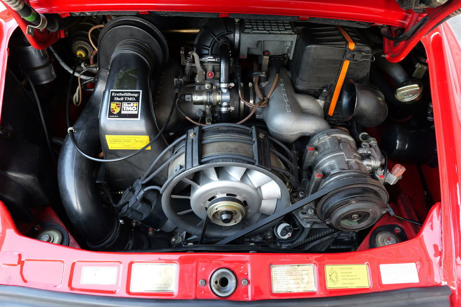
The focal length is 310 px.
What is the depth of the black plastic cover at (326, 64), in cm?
82.7
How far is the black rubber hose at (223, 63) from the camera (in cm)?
75.0
